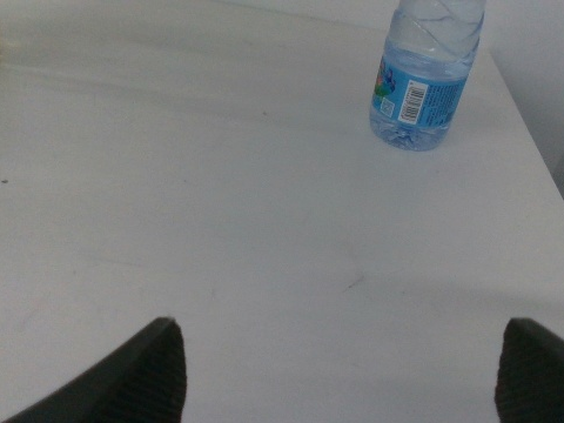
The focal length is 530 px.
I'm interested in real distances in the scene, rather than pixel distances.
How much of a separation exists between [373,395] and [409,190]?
17.1 cm

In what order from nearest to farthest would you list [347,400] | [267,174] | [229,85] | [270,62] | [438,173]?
[347,400], [267,174], [438,173], [229,85], [270,62]

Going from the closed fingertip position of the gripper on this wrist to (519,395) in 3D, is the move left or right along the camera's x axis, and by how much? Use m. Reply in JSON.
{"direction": "right", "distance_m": 0.034}

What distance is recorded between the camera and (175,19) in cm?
55.6

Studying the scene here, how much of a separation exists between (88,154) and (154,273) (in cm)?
11.7

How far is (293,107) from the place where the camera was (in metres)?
0.443

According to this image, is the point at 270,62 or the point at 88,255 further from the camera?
the point at 270,62

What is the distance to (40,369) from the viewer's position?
232mm

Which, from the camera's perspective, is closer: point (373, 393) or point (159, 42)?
point (373, 393)

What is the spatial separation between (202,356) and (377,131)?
24.5cm

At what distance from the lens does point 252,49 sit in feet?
1.713

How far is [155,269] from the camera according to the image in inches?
11.19

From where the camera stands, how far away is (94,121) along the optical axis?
387 mm

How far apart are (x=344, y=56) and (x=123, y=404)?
49.8cm

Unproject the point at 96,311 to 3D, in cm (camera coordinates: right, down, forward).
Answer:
(-8.8, 4.8, 25.9)

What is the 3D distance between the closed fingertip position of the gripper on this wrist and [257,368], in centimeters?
13.4

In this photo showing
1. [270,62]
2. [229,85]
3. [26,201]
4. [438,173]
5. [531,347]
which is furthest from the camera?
[270,62]

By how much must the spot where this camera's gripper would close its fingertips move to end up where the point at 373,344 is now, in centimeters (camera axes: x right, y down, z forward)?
(3.2, 3.4, 14.4)

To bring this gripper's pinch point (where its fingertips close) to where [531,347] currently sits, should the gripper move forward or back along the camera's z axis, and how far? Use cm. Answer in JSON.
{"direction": "back", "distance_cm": 1.9}

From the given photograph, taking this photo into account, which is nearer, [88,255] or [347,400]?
[347,400]

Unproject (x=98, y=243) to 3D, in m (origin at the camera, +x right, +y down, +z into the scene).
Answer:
(-0.099, 0.018, 0.294)

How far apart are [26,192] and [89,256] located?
0.068 meters

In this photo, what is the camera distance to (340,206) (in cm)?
34.8

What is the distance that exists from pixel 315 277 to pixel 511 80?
1.507 feet

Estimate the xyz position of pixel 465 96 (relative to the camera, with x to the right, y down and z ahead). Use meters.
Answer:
(0.177, -0.111, 0.506)

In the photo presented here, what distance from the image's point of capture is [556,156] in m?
0.682

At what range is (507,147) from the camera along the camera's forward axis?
1.435 ft
